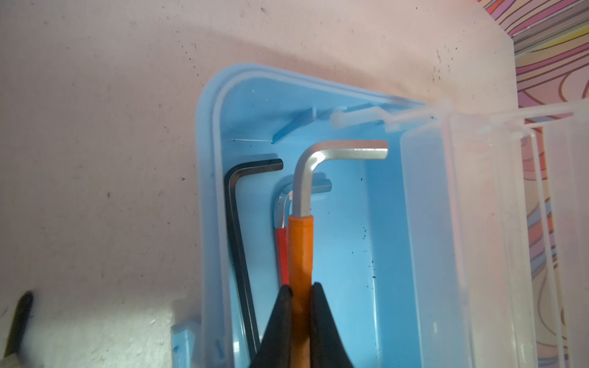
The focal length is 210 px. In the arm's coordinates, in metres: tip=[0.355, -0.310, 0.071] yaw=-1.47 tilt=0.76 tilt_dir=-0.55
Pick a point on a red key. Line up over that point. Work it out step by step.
Red key: pixel (281, 251)
Going straight down, the gripper lands at: (294, 299)
Gap right in the image ~ 0.017 m (measured parallel to the ground, though from here the point appears left of the landing spot)
Gap up in the image ~ 0.010 m
Image right, in the arm's axes = (cos(yaw), sin(yaw)) = (cos(-1.47), sin(-1.47)) = (0.101, -0.995)
Image up, in the arm's axes = (-sin(yaw), cos(yaw)) = (0.995, 0.101)
Move = gap right * image right + gap up * image up = 0.017 * (0.101, -0.995) + 0.010 * (0.995, 0.101) = (0.012, -0.016) m
Goal = tip + move = (0.355, -0.310) + (0.012, -0.016) = (0.367, -0.326) m
Distance to move = sqrt(0.012**2 + (-0.016)**2) = 0.02000 m
Already lined up (within 0.02 m)? 0.02000 >= 0.02, so no
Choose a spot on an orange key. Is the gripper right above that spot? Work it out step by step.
Orange key: pixel (300, 248)
Going straight down, the gripper lands at: (294, 299)
Gap right in the image ~ -0.003 m
Gap up in the image ~ 0.023 m
Image right, in the arm's axes = (cos(yaw), sin(yaw)) = (cos(-1.47), sin(-1.47)) = (0.101, -0.995)
Image up, in the arm's axes = (-sin(yaw), cos(yaw)) = (0.995, 0.101)
Move = gap right * image right + gap up * image up = -0.003 * (0.101, -0.995) + 0.023 * (0.995, 0.101) = (0.023, 0.005) m
Goal = tip + move = (0.355, -0.310) + (0.023, 0.005) = (0.378, -0.305) m
Distance to move = sqrt(0.023**2 + 0.005**2) = 0.024 m
Lined up (within 0.02 m)? 0.024 >= 0.02, so no
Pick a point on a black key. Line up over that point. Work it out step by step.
Black key: pixel (237, 239)
Going straight down, the gripper lands at: (294, 299)
Gap right in the image ~ -0.013 m
Gap up in the image ~ 0.020 m
Image right, in the arm's axes = (cos(yaw), sin(yaw)) = (cos(-1.47), sin(-1.47)) = (0.101, -0.995)
Image up, in the arm's axes = (-sin(yaw), cos(yaw)) = (0.995, 0.101)
Move = gap right * image right + gap up * image up = -0.013 * (0.101, -0.995) + 0.020 * (0.995, 0.101) = (0.019, 0.015) m
Goal = tip + move = (0.355, -0.310) + (0.019, 0.015) = (0.374, -0.295) m
Distance to move = sqrt(0.019**2 + 0.015**2) = 0.024 m
Already lined up (within 0.02 m)? 0.024 >= 0.02, so no
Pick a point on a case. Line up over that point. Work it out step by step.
Case: pixel (210, 191)
Going straight down, the gripper lands at: (294, 299)
Gap right in the image ~ -0.040 m
Gap up in the image ~ 0.045 m
Image right, in the arm's axes = (cos(yaw), sin(yaw)) = (cos(-1.47), sin(-1.47)) = (0.101, -0.995)
Image up, in the arm's axes = (-sin(yaw), cos(yaw)) = (0.995, 0.101)
Move = gap right * image right + gap up * image up = -0.040 * (0.101, -0.995) + 0.045 * (0.995, 0.101) = (0.041, 0.044) m
Goal = tip + move = (0.355, -0.310) + (0.041, 0.044) = (0.396, -0.266) m
Distance to move = sqrt(0.041**2 + 0.044**2) = 0.060 m
Already lined up (within 0.02 m)? 0.060 >= 0.02, so no
